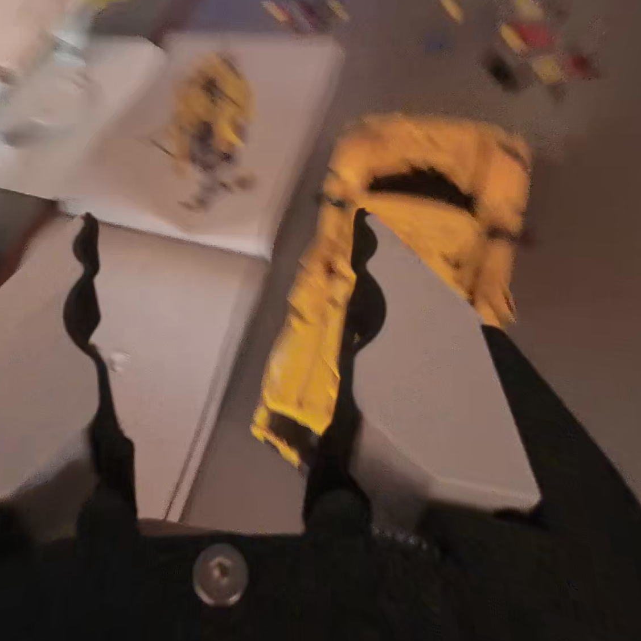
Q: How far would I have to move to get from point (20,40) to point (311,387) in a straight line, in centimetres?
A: 30.3
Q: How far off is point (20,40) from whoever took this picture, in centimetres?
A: 26.0
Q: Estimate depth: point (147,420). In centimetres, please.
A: 30.1
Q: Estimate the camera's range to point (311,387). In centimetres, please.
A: 26.6
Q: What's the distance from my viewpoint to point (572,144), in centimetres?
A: 38.3
